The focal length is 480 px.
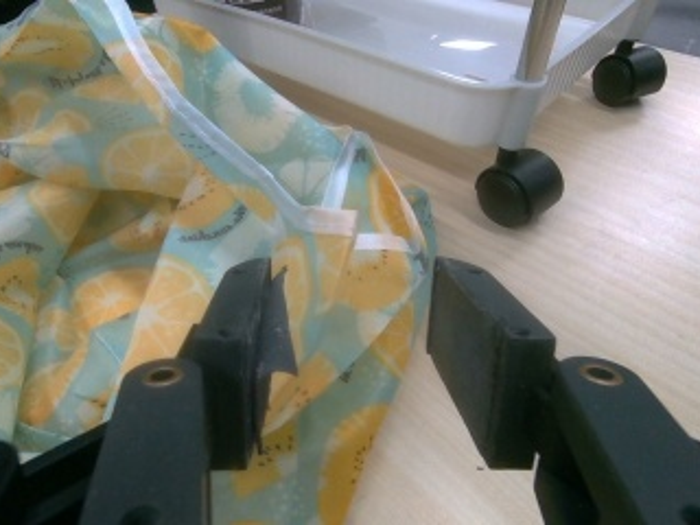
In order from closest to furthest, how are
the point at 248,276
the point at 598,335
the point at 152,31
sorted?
1. the point at 248,276
2. the point at 152,31
3. the point at 598,335

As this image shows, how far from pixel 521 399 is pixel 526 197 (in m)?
0.183

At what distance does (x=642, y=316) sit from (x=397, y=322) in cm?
11.8

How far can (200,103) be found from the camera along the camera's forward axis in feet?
0.668

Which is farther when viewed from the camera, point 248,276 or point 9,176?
point 9,176

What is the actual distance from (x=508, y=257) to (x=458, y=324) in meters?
0.169

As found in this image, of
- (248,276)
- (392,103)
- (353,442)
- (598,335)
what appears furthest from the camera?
(392,103)

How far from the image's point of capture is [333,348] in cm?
14.1

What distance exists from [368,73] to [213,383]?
224mm

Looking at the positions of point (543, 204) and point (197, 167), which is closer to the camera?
point (197, 167)

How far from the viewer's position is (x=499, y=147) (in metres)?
0.245

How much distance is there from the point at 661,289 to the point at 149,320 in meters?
0.225

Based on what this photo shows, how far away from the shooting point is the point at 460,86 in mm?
225

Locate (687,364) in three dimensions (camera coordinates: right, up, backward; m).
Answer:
(0.137, -0.042, -0.206)

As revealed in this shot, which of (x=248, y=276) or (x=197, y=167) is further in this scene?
(x=197, y=167)

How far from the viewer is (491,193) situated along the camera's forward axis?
253 mm

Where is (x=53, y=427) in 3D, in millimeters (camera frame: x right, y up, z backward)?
(-106, -59, -160)

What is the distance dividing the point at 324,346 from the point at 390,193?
0.069 meters

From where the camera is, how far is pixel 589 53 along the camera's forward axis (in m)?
0.277

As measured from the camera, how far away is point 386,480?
0.174 metres

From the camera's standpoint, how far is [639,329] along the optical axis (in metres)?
0.218

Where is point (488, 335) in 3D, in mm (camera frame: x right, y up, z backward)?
(22, -12, -80)

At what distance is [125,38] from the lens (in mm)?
169
